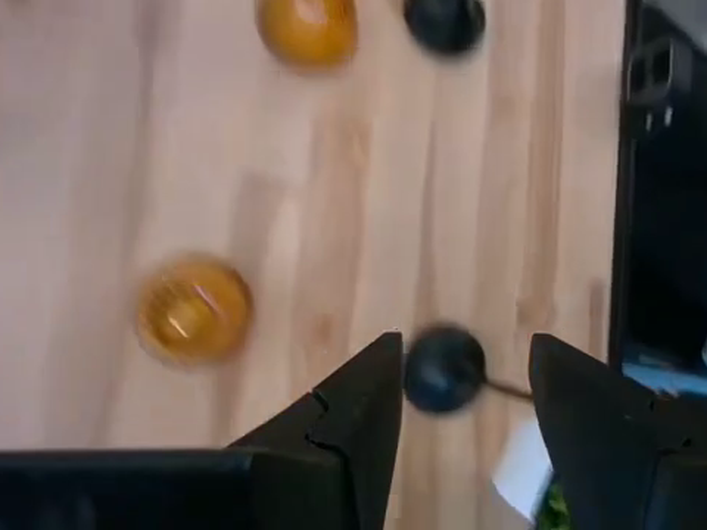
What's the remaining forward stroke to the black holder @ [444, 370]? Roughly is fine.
~20 centimeters
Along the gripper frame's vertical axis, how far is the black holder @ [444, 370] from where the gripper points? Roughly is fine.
13 centimeters down
